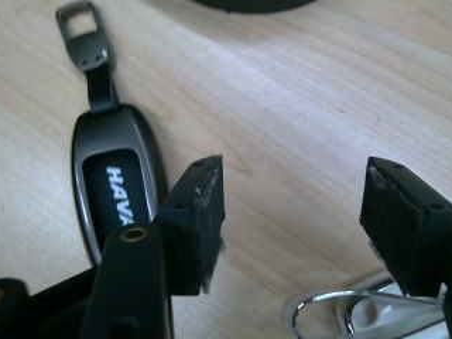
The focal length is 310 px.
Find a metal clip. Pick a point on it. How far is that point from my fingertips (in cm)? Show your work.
Where the fingertips would meet: pixel (293, 187), depth ≈ 11.2 cm
Metal clip: pixel (88, 45), depth ≈ 15.2 cm
Forward = object depth − fingertip depth = 15.2 − 11.2 = 4.0 cm
Right of the fingertips ≈ -9.9 cm
Down from the fingertips ≈ -6.8 cm
Total distance = √(forward² + right² + down²) = √(4.0² + (-9.9)² + (-6.8)²) = 12.7 cm
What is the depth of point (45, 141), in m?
0.153
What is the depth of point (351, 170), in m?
0.159
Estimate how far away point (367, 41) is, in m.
0.172
